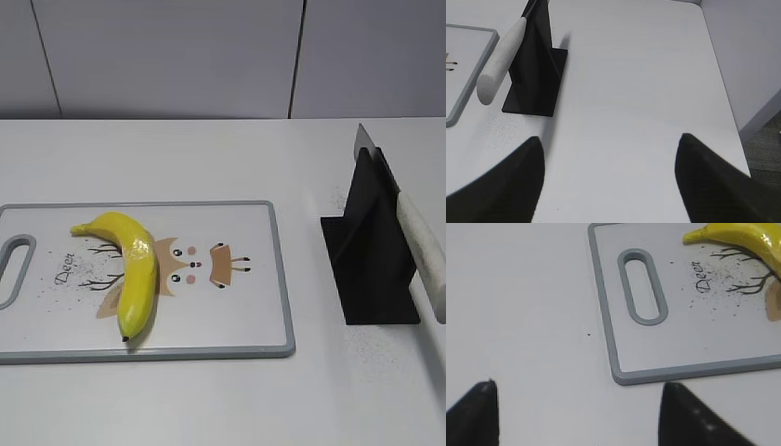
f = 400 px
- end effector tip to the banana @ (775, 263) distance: 37.3 centimetres
